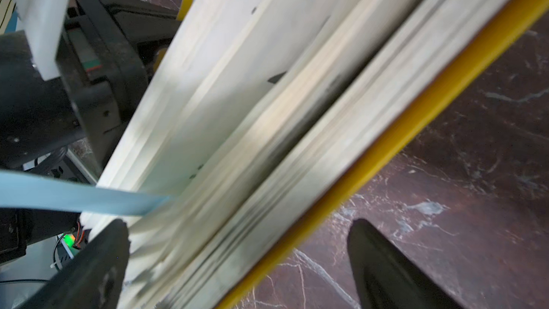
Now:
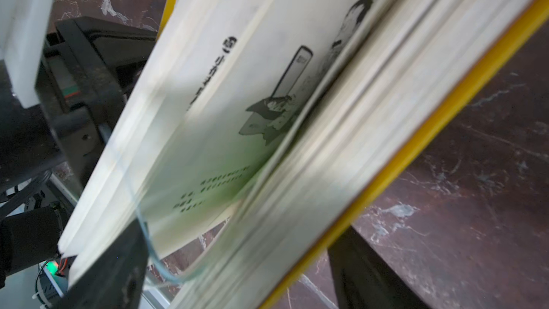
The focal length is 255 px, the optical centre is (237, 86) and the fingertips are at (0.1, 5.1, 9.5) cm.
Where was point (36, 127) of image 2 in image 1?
[55, 100]
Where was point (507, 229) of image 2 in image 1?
out of view
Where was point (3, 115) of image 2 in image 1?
[22, 86]
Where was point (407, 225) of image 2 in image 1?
[434, 223]
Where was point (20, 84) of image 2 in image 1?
[40, 54]
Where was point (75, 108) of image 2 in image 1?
[97, 83]
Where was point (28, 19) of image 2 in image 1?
out of view
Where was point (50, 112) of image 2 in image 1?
[71, 84]
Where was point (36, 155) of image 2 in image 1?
[55, 130]
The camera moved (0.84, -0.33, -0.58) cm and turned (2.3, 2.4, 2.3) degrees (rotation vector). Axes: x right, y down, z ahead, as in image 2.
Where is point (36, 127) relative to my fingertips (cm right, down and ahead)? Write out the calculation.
In image 1: (55, 100)
Lens distortion: small
Without the rotation = (55, 100) rotated by (-2.3, -2.4, -2.3) degrees = (39, 119)
Shift in y = 119 − 127 = -8 px, too small to triangulate
Depth ≈ 11.4 cm
Right of the camera = (x − centre x) × depth ÷ focal length = (36 − 237) × 11.4 ÷ 255 = -9.0 cm
Down from the camera = (y − centre y) × depth ÷ focal length = (127 − 86) × 11.4 ÷ 255 = 1.8 cm
Offset = (right, down, depth) − fingertips = (-9.0, 1.8, 11.4) − (0.1, 5.1, 9.5) = (-9.1, -3.3, 1.9) cm
Between the fingers? no
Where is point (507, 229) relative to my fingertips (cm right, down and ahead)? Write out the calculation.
In image 1: out of view, so can't triangulate
Depth ≈ 14.2 cm
Right of the camera ≈ 15.1 cm
Down from the camera ≈ 7.4 cm
Offset = (right, down, depth) − fingertips = (15.1, 7.4, 14.2) − (0.1, 5.1, 9.5) = (15.0, 2.3, 4.7) cm
Between the fingers? no
